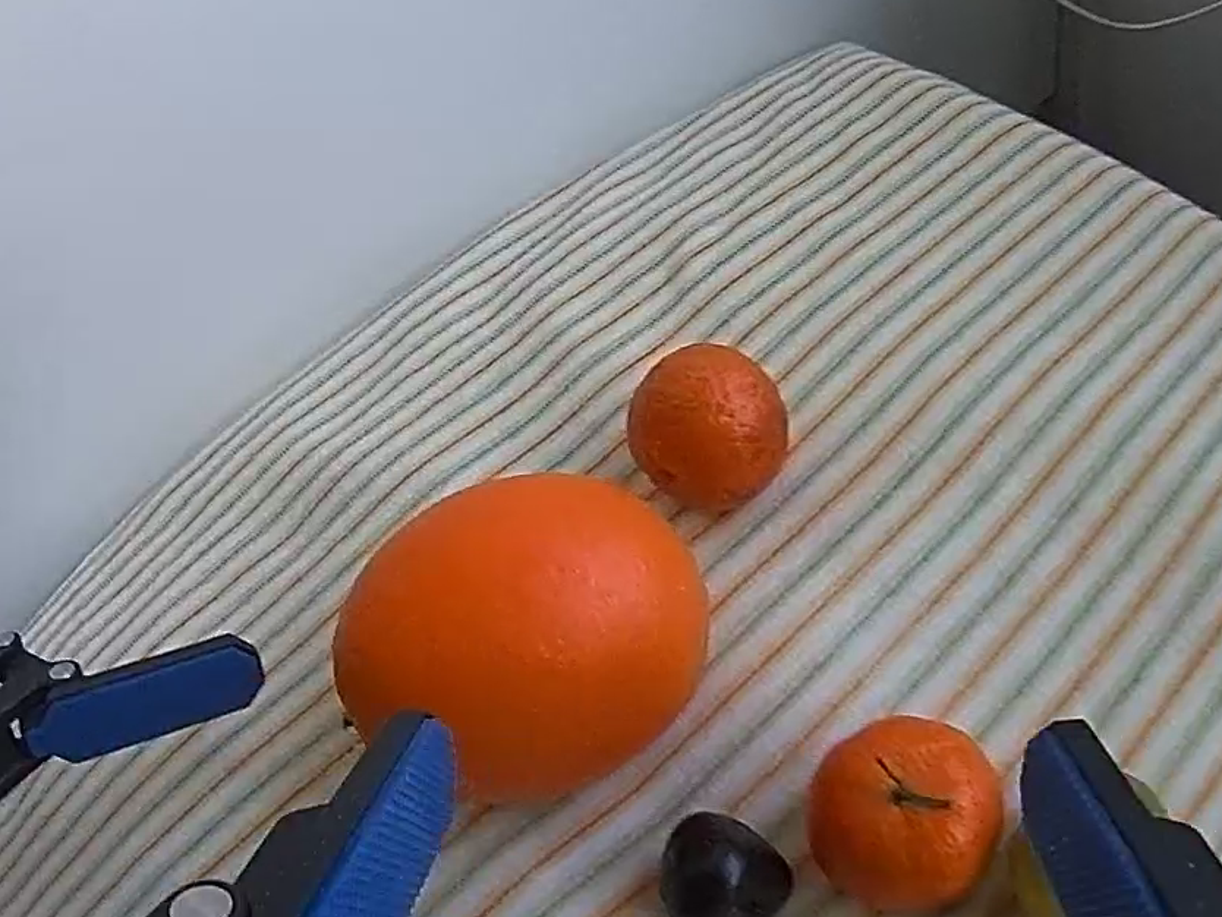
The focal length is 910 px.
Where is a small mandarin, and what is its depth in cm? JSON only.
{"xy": [709, 425], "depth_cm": 19.8}
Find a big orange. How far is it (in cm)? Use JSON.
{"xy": [522, 633], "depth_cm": 15.2}
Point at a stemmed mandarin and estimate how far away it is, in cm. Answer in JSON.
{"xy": [903, 813], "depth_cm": 14.8}
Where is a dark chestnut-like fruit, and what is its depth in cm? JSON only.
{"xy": [720, 875], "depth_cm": 15.4}
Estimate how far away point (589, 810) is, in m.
0.182
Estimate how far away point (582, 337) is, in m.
0.261
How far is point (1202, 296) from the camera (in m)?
0.231
